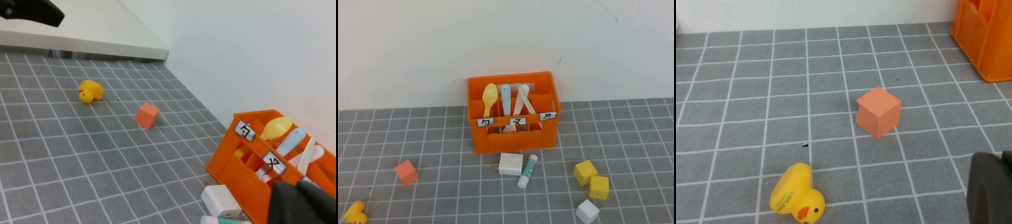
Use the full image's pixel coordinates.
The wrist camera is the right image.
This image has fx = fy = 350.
Depth estimate for the orange cube at (877, 111), please.
~36.9cm
Could a parallel gripper set to 4cm close around the orange cube at (877, 111)?
No
